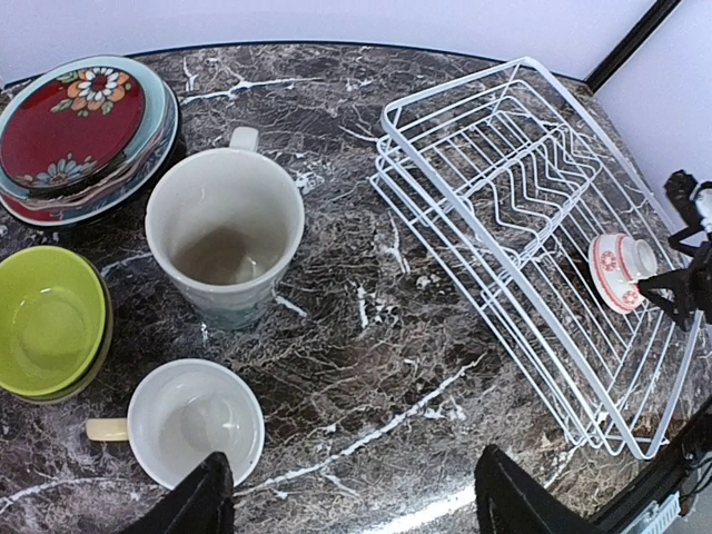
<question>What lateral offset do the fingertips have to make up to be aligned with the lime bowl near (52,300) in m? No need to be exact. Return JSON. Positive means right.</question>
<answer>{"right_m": -0.24}</answer>
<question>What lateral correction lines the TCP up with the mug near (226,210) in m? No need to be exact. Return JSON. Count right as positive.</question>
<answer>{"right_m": -0.09}</answer>
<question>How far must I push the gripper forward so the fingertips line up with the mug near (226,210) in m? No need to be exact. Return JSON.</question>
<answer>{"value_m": 0.20}</answer>
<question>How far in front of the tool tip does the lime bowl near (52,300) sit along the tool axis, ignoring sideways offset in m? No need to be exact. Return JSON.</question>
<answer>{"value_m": 0.15}</answer>
